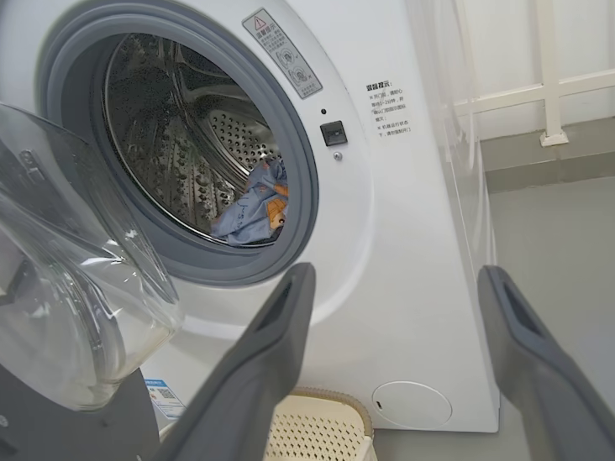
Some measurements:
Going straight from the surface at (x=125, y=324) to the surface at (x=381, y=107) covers 266 millimetres.
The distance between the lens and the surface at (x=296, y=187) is 414 millimetres.
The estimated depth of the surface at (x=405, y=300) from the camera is 423 millimetres.
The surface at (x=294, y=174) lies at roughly 405 millimetres from the camera.
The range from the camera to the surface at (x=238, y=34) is 351 millimetres.
